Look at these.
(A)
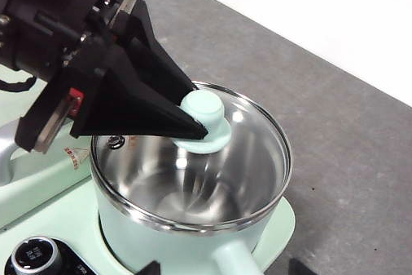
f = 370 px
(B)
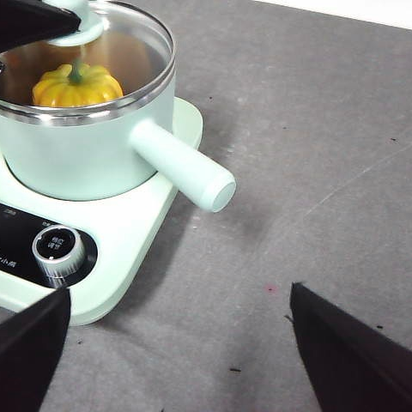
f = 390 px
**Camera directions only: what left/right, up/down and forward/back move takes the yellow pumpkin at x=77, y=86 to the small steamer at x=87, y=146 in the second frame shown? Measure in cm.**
right: 2.3 / down: 6.0 / back: 5.8

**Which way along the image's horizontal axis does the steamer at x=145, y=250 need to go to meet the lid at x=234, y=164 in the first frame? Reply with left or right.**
right

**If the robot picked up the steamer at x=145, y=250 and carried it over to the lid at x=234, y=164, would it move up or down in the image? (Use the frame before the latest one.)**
up

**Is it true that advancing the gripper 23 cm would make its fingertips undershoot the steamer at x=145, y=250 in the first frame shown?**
nope

